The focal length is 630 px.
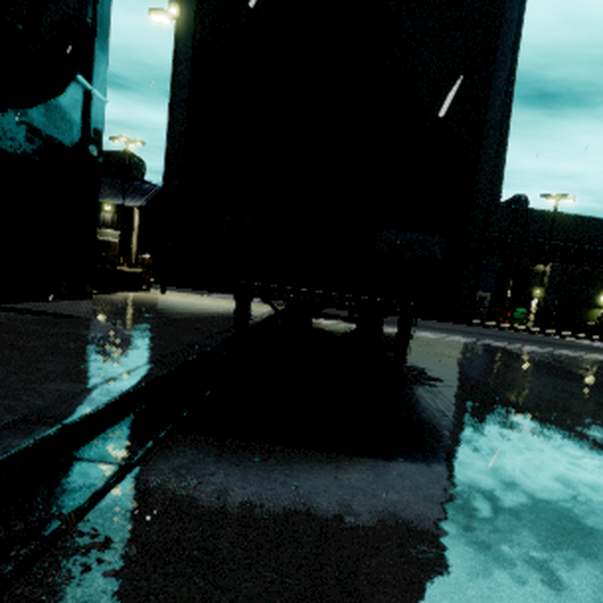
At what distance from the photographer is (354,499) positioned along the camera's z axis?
4013mm

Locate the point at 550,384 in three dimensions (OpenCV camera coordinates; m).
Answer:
(5.03, 1.74, 12.46)

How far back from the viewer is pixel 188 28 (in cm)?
529

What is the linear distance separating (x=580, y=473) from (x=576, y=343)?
34.1 meters

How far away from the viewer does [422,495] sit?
4.26 metres

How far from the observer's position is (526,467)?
540 centimetres

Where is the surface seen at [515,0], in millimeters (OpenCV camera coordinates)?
(1616, -2193, 5113)

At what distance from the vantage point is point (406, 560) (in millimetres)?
3118

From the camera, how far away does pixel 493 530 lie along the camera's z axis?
3.70 metres

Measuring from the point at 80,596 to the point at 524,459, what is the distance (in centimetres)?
444

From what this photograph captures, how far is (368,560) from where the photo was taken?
3.07m

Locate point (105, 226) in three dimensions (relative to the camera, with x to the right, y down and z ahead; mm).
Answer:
(-17391, -6120, 59028)

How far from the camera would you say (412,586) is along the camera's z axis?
283cm

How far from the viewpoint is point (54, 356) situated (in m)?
6.74

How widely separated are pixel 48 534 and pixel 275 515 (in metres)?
1.27
